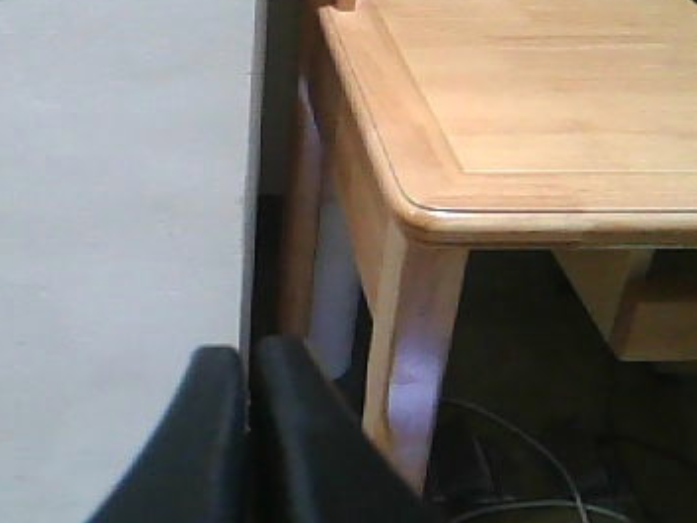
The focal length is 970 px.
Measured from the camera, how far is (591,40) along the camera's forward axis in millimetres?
758

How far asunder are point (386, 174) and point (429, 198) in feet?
0.12

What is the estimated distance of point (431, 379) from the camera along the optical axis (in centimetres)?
63.4

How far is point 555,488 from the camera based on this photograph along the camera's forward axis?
4.652ft

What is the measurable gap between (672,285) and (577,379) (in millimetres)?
1022

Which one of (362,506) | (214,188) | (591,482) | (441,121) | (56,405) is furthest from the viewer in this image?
(591,482)

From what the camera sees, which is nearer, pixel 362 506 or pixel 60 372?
pixel 362 506

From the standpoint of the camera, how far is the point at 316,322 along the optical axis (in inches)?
48.22

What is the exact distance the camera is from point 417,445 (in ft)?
2.20

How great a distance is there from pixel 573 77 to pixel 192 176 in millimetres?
327

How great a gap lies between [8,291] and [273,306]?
14.53 inches

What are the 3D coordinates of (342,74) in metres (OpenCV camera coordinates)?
(-0.003, -0.134, 0.689)

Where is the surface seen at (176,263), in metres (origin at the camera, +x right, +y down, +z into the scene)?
(-0.157, 0.003, 0.886)

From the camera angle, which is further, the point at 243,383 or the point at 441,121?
the point at 441,121

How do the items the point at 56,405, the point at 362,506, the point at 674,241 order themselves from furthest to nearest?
the point at 56,405, the point at 674,241, the point at 362,506

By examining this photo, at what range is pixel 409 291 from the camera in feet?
1.94

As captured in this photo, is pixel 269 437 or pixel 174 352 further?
pixel 174 352

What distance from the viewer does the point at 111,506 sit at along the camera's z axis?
8.2 centimetres

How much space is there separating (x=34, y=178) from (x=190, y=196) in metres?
0.14

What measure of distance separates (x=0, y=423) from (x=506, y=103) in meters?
0.61

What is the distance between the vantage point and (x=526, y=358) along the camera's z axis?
1633 millimetres

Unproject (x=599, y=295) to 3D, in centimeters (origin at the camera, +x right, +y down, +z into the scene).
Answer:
(15.7, 2.0, 64.2)

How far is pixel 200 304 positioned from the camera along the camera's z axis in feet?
3.02
